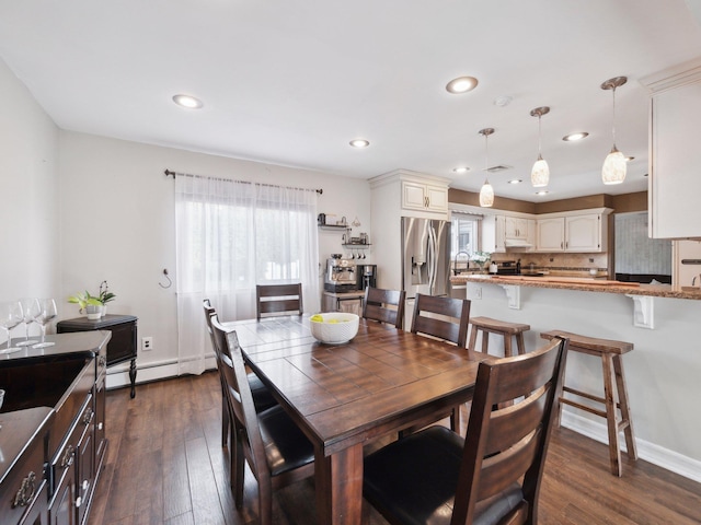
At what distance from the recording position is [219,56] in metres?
1.73

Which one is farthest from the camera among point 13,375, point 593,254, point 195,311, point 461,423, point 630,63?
point 593,254

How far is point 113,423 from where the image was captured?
7.58ft

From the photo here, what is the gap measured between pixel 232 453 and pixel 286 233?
2555 mm

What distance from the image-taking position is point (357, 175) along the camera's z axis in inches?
167

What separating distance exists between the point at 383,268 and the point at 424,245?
65cm

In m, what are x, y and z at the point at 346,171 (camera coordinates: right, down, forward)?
(-0.05, -1.23, 4.04)

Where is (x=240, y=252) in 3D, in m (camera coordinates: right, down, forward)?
(-1.27, -0.12, 3.46)

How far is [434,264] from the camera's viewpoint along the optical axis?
4.23 metres

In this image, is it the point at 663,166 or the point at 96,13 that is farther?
the point at 663,166

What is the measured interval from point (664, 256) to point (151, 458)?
7231 millimetres

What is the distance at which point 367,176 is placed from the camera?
430 centimetres

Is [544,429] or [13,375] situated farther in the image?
[13,375]

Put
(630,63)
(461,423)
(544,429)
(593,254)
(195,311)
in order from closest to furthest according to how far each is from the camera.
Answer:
(544,429)
(630,63)
(461,423)
(195,311)
(593,254)

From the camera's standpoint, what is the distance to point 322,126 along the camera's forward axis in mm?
2645

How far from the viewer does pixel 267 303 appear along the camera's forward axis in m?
2.72

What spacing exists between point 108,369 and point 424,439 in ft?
9.95

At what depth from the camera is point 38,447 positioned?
2.80 ft

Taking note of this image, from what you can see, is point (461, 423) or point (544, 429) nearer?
point (544, 429)

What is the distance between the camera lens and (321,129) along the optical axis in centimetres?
271

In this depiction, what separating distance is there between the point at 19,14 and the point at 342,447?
239cm

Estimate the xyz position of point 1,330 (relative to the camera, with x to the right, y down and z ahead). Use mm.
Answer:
(-1888, 371, 1620)

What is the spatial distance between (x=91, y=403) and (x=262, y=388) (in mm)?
842
